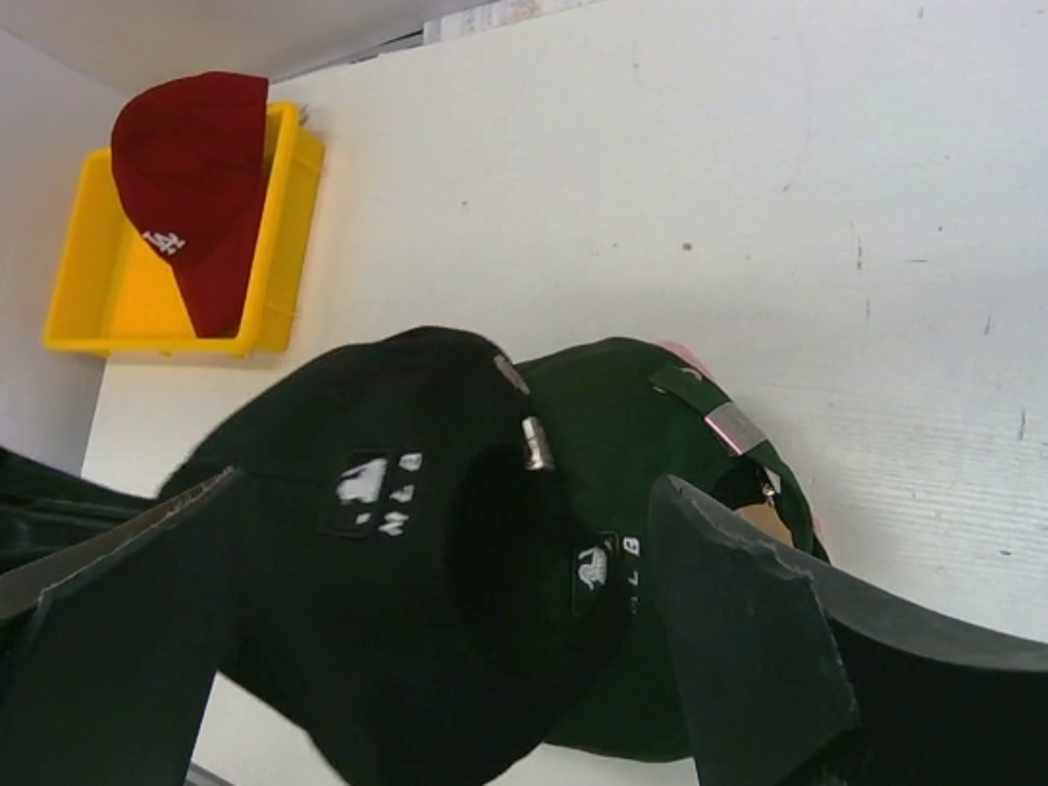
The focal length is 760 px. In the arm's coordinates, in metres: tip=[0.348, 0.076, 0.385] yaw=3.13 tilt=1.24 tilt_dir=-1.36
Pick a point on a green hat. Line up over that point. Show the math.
Green hat: pixel (628, 413)
Spot straight below the gripper: (807, 582)
Offset right in the picture ~ -0.020 m
Offset up in the picture ~ 0.055 m
Picture right, in the arm's axes = (cos(yaw), sin(yaw)) = (cos(3.13), sin(3.13)) = (-1.000, 0.012)
Picture up, in the arm's axes = (-sin(yaw), cos(yaw)) = (-0.012, -1.000)
Move = offset right * picture right + offset up * picture up = -0.020 * (-1.000, 0.012) + 0.055 * (-0.012, -1.000) = (0.019, -0.055) m
New position = tip + move = (0.348, 0.076) + (0.019, -0.055) = (0.367, 0.021) m
Length of the move = sqrt(0.019**2 + (-0.055)**2) = 0.058 m
Lined up already (within 0.02 m)? 0.058 >= 0.02, so no
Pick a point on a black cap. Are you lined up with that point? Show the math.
Black cap: pixel (419, 634)
Spot straight below the gripper: (807, 582)
Offset right in the picture ~ -0.053 m
Offset up in the picture ~ -0.029 m
Picture right, in the arm's axes = (cos(yaw), sin(yaw)) = (cos(3.13), sin(3.13)) = (-1.000, 0.012)
Picture up, in the arm's axes = (-sin(yaw), cos(yaw)) = (-0.012, -1.000)
Move = offset right * picture right + offset up * picture up = -0.053 * (-1.000, 0.012) + (-0.029) * (-0.012, -1.000) = (0.053, 0.028) m
New position = tip + move = (0.348, 0.076) + (0.053, 0.028) = (0.401, 0.104) m
Length of the move = sqrt(0.053**2 + 0.028**2) = 0.060 m
Lined up (within 0.02 m)? 0.060 >= 0.02, so no
